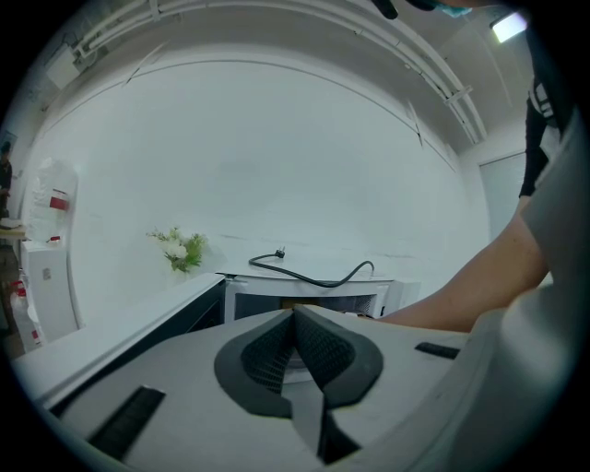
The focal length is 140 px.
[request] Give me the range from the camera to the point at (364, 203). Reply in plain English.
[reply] The point at (364, 203) sits 629 mm from the camera.
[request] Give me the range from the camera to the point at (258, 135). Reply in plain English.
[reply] The point at (258, 135) sits 519 mm from the camera.
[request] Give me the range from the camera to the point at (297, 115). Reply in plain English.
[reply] The point at (297, 115) sits 567 mm from the camera.
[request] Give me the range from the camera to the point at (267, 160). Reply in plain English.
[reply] The point at (267, 160) sits 526 mm from the camera.
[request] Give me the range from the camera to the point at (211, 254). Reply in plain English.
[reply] The point at (211, 254) sits 462 mm from the camera.
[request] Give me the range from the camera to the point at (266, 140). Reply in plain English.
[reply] The point at (266, 140) sits 528 mm from the camera.
